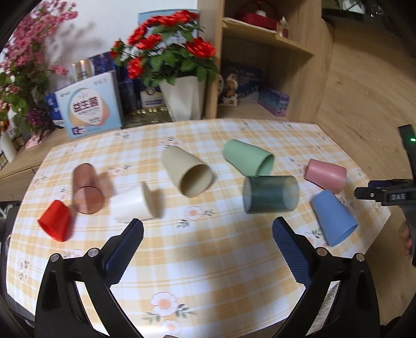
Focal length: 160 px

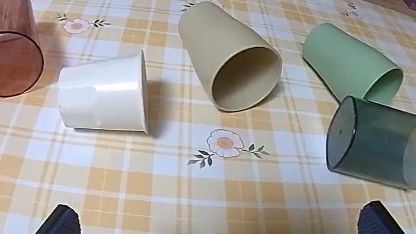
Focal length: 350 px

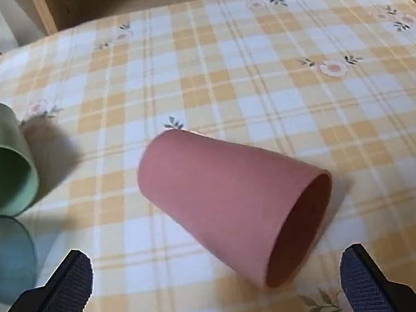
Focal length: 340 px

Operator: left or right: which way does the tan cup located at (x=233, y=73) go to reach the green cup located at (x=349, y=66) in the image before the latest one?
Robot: Right
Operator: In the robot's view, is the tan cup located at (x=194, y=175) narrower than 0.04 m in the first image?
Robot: No
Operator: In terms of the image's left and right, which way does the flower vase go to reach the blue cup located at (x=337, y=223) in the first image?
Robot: Right
